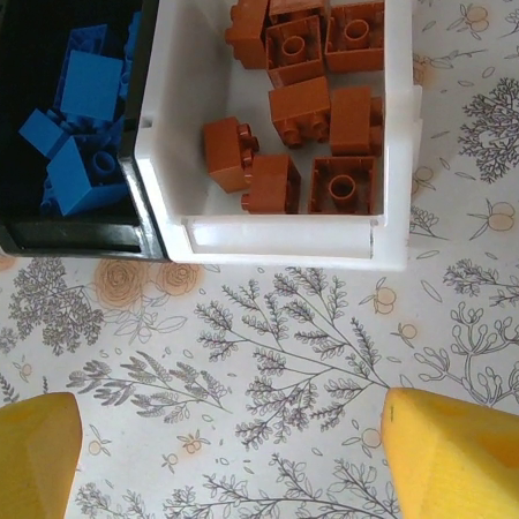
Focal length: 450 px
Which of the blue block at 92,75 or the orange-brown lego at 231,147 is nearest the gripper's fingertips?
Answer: the orange-brown lego
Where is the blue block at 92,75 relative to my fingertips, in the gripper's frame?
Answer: left by 8.0 cm, up by 4.8 cm, forward by 21.9 cm
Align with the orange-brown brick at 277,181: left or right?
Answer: right
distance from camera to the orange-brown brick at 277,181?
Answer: 23.0 cm
